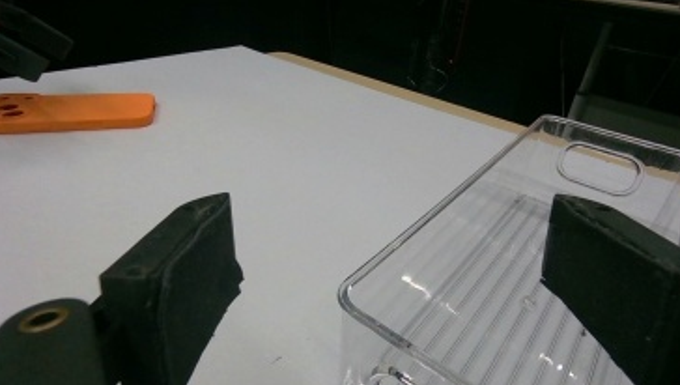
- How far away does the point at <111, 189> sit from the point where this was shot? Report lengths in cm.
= 32.0
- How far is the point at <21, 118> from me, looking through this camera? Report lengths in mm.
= 391
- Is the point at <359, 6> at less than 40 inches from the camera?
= No
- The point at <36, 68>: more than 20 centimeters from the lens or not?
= Yes
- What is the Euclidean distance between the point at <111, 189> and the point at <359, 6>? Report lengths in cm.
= 146.1
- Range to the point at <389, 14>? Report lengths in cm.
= 156.9
